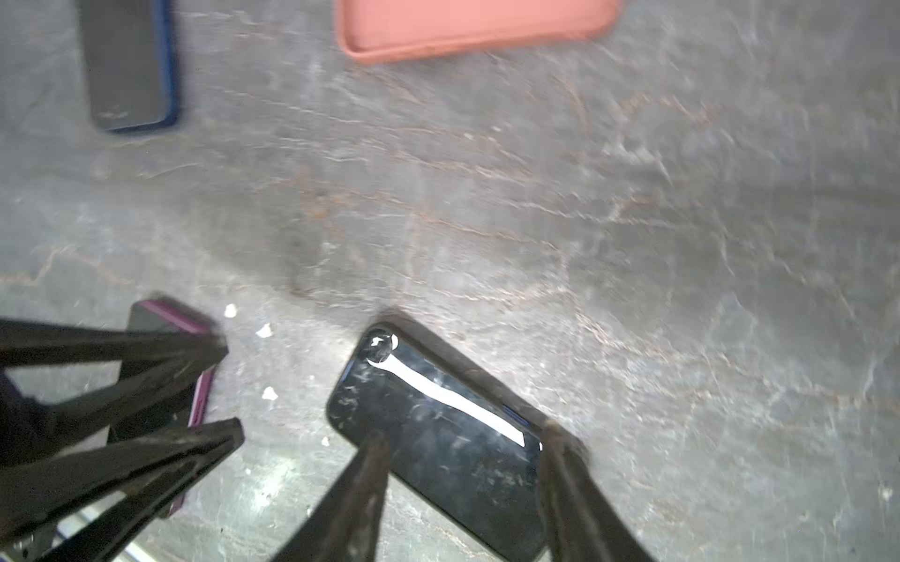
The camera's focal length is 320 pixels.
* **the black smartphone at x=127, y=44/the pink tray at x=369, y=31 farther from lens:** The black smartphone
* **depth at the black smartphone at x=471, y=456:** 7 inches
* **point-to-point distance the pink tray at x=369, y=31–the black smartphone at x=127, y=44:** 7 inches
